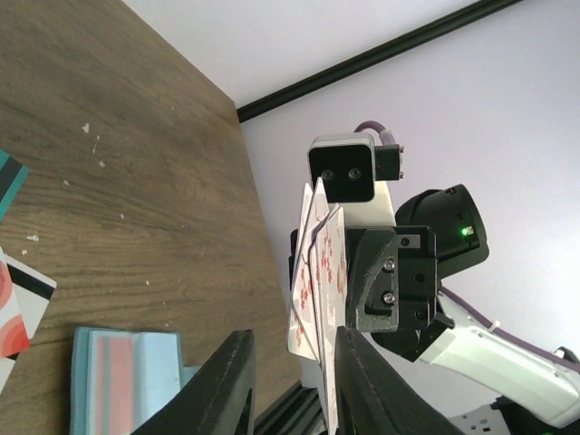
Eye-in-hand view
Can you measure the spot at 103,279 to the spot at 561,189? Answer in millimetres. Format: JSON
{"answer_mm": 846}

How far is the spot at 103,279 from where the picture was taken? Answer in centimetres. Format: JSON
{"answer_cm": 37.1}

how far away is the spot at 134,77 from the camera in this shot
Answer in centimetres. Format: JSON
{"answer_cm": 54.5}

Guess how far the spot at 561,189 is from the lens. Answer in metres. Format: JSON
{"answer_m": 0.729}

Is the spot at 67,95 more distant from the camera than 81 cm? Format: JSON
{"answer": false}

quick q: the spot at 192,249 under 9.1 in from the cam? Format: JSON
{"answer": false}

